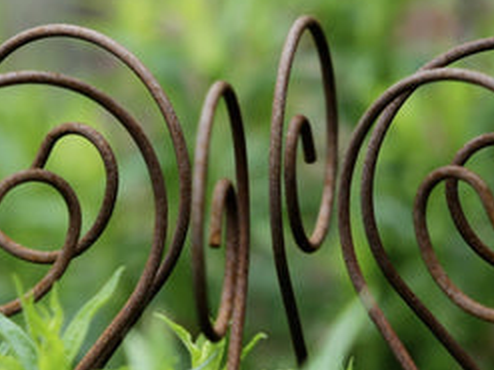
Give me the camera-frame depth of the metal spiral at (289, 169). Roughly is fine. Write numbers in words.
eighty-nine centimetres

